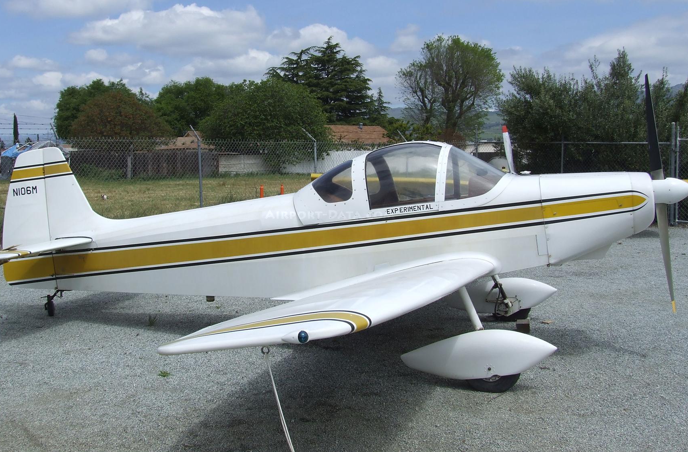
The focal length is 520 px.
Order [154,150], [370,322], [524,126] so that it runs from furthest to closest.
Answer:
[154,150], [524,126], [370,322]

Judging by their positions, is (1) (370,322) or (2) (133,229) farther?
(2) (133,229)

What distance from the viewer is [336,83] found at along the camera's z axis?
70.4 meters

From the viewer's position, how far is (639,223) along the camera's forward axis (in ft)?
15.0

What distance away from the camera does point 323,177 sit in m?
4.98

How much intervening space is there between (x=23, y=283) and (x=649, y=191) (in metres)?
6.30

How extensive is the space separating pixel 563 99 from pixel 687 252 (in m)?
5.06

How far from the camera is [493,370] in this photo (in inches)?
157

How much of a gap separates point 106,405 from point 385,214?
8.94 ft

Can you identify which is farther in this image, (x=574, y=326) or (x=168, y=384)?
(x=574, y=326)

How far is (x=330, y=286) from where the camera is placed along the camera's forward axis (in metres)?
4.30

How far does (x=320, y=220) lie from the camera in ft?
15.9

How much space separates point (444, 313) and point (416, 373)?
1733 millimetres

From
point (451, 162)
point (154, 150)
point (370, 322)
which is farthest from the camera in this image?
point (154, 150)

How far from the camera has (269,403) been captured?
392cm

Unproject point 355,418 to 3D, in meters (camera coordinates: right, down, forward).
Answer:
(0.08, 1.35, 3.70)

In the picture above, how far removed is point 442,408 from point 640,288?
444 cm

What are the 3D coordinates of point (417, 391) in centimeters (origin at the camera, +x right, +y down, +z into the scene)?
(57, 129, 410)

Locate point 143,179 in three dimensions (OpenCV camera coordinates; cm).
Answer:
(-692, -162, 1779)

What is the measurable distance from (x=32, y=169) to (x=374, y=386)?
174 inches

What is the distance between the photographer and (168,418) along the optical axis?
12.1 feet

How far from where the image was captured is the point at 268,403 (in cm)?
393
